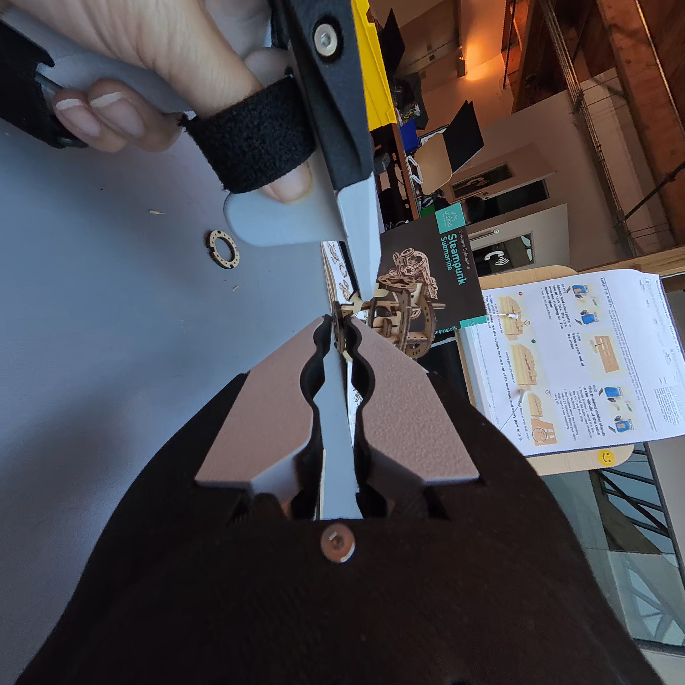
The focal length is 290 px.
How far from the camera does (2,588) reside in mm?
85

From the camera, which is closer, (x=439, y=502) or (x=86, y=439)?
(x=439, y=502)

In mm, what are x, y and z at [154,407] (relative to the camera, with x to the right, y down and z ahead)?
(-88, 31, 135)

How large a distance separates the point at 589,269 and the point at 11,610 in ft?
10.41

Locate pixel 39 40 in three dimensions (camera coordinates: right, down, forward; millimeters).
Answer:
(-86, -86, 82)

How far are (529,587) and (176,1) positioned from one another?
0.14 meters

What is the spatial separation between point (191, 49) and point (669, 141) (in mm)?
5211

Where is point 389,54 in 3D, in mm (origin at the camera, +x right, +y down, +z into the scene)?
(323, -1997, 1992)

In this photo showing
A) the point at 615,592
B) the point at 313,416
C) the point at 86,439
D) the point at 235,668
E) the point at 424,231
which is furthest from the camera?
the point at 615,592

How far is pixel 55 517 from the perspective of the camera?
98 mm

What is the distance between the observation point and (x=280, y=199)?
0.11 metres

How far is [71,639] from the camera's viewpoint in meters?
0.04

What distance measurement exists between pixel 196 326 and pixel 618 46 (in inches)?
228.35

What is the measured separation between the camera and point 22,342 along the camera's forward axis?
10.0 centimetres

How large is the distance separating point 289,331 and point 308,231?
0.14 m

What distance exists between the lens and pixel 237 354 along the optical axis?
18.9 cm

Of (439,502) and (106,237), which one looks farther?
(106,237)

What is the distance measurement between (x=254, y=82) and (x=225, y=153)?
21mm

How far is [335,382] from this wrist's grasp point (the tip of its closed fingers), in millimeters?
167

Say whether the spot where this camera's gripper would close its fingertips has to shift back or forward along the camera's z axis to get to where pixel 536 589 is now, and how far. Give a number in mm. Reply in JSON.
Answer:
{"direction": "back", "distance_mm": 108}

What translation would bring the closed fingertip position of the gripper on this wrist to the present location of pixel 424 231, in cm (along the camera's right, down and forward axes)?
(13.9, -17.4, 33.0)

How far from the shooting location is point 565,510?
3464 millimetres

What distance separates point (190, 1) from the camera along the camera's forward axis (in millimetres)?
72

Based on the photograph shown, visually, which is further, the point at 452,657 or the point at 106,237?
the point at 106,237

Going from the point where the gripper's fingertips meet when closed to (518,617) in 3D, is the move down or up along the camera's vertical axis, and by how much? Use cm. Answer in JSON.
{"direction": "down", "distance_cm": 5.3}

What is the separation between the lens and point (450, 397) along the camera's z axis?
0.09 meters

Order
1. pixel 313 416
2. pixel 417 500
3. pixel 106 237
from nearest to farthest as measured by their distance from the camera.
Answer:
1. pixel 417 500
2. pixel 313 416
3. pixel 106 237
